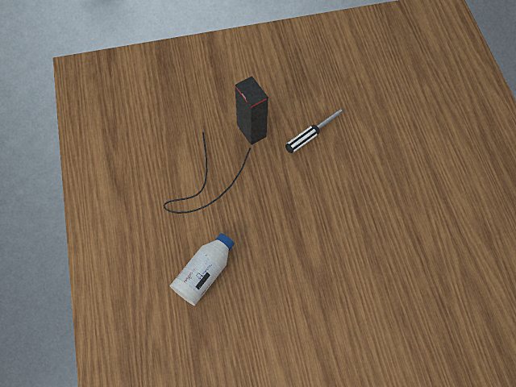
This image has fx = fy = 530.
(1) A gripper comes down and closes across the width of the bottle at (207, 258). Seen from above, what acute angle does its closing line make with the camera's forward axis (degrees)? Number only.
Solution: 54
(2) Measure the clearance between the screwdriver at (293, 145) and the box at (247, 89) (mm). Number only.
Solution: 41
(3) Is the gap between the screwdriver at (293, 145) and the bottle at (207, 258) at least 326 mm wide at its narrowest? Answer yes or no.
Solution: no
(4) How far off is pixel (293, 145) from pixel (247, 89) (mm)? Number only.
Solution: 144
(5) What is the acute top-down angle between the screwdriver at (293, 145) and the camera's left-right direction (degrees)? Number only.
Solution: 39
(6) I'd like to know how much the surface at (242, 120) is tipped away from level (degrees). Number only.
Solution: 90
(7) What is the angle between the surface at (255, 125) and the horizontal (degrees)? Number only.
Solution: 90
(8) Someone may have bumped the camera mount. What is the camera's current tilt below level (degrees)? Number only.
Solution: 65
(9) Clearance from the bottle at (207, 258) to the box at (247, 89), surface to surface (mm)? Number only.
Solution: 193
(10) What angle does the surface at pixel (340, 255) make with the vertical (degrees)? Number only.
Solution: 90
